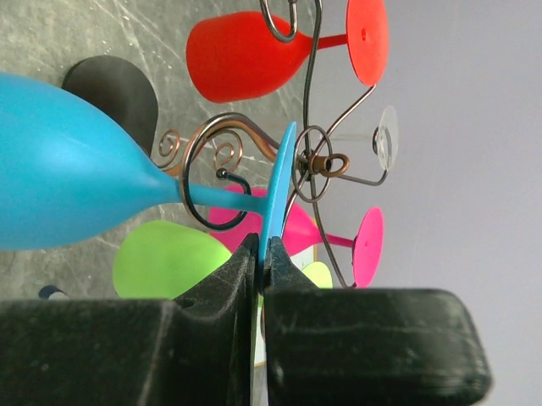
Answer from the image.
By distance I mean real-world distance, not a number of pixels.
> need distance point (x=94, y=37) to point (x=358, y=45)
roughly 13.4 inches
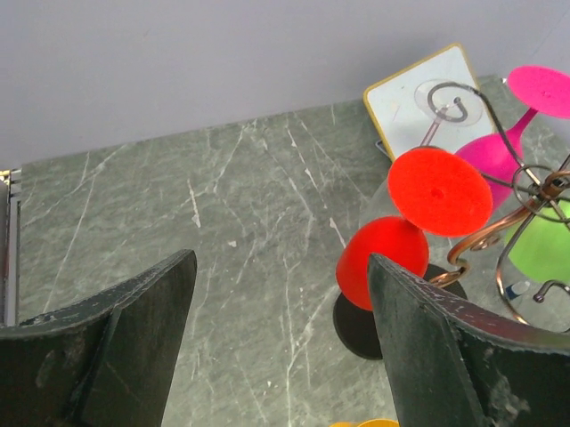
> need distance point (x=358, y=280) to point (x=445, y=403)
roughly 10.7 inches
